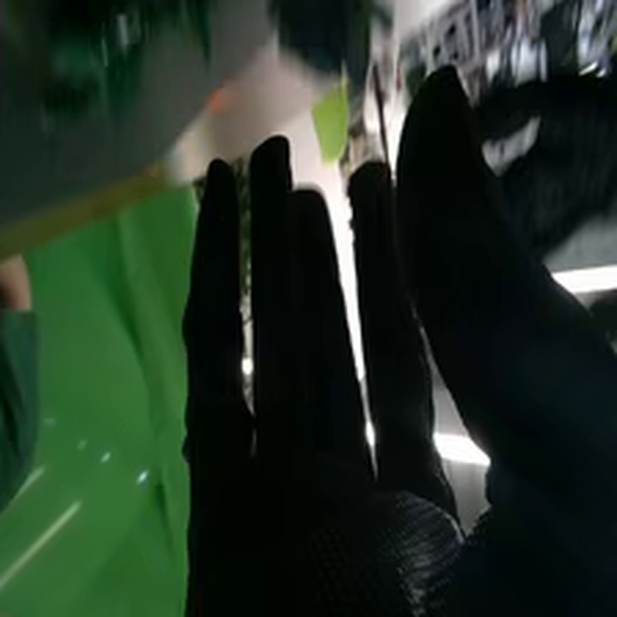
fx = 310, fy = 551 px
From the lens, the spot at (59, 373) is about 103.7 centimeters away.
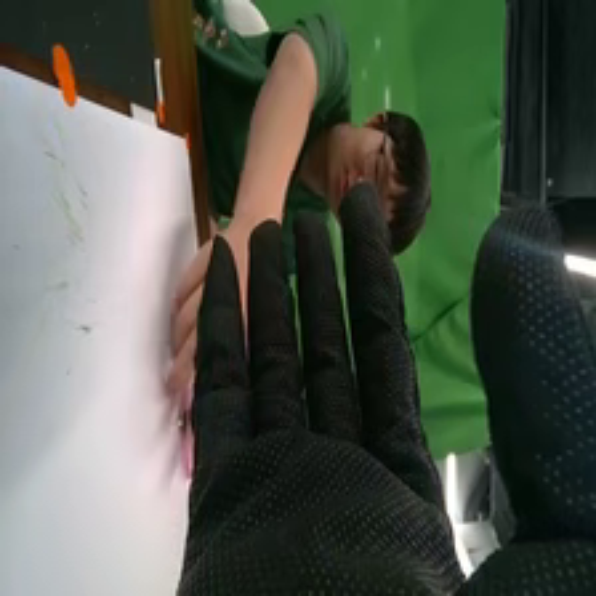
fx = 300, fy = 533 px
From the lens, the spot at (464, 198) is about 125.0 centimeters away.
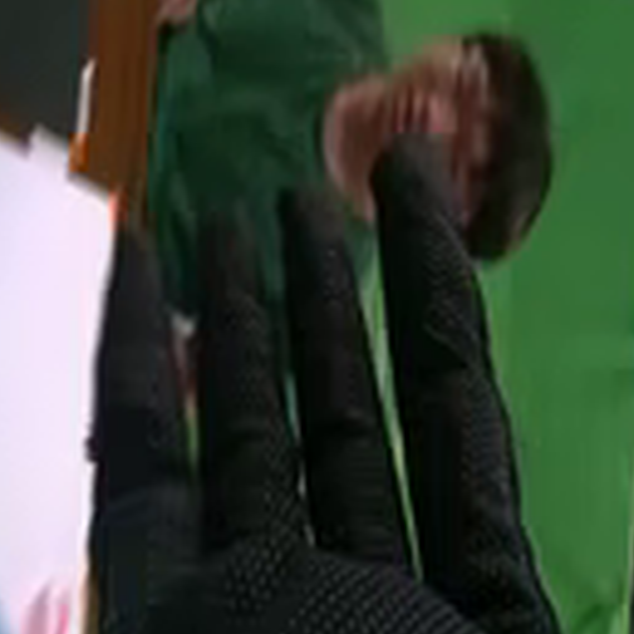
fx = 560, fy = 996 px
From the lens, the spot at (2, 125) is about 24.3 centimeters away.
